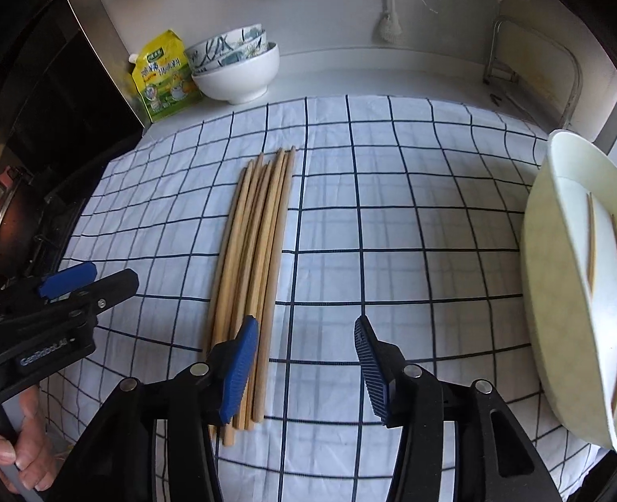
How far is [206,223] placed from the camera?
0.212m

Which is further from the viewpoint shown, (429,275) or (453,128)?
(453,128)

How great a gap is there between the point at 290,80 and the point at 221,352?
42.1 centimetres

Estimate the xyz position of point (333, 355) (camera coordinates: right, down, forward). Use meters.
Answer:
(0.016, 0.065, 0.144)

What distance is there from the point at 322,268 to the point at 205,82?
30.5cm

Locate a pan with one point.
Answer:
(4, 234)

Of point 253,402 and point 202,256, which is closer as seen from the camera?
point 253,402

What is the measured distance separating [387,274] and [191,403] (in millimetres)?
142

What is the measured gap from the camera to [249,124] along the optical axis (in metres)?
0.265

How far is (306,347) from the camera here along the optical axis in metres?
0.149

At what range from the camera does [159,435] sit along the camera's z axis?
125 mm

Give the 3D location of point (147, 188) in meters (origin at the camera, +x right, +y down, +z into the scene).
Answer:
(-0.209, -0.084, 0.265)

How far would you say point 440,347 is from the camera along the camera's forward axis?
0.439 ft

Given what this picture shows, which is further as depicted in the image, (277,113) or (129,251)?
(277,113)

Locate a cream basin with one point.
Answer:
(545, 254)

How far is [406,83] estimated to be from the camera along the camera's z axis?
11.77 inches

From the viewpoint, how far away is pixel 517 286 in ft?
0.454

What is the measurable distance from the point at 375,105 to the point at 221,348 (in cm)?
26.8

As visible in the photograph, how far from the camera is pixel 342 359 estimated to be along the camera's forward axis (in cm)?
14.2
